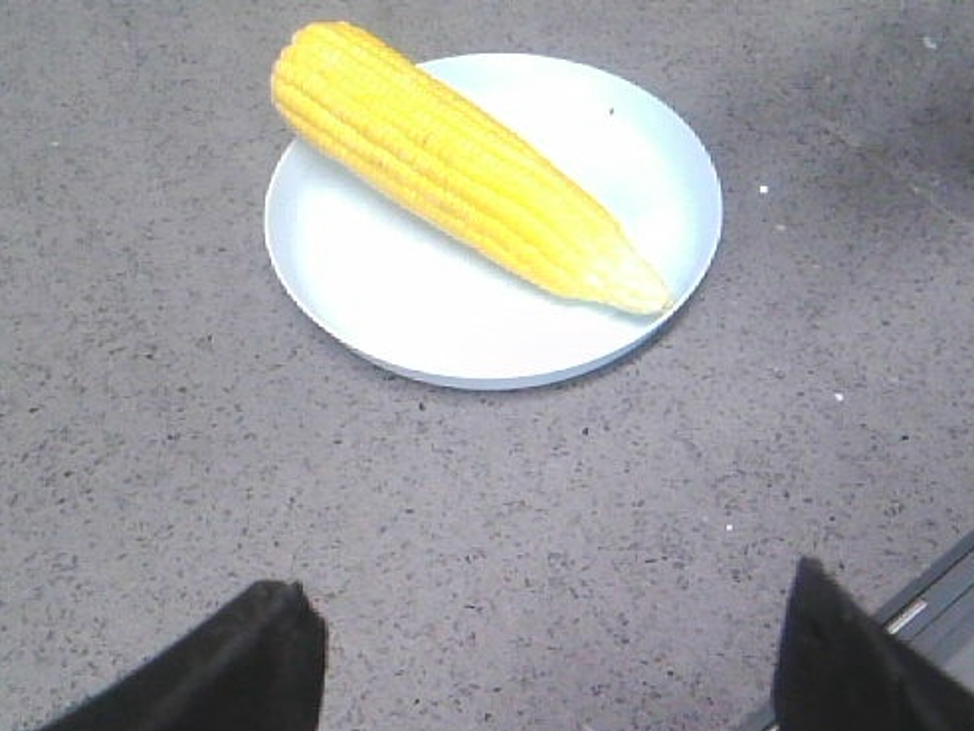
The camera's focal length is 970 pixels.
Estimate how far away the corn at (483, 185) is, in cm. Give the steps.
Actual size ≈ 17.8 cm
Opposite edges: (283, 50), (665, 308)
Size in the image = sqrt((665 - 283)^2 + (308 - 50)^2) = 461 px
Distance = focal length * actual size / size in the image = 970 * 17.8 / 461 = 37.5 cm
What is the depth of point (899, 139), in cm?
44.1
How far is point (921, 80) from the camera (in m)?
0.464
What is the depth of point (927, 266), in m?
0.399
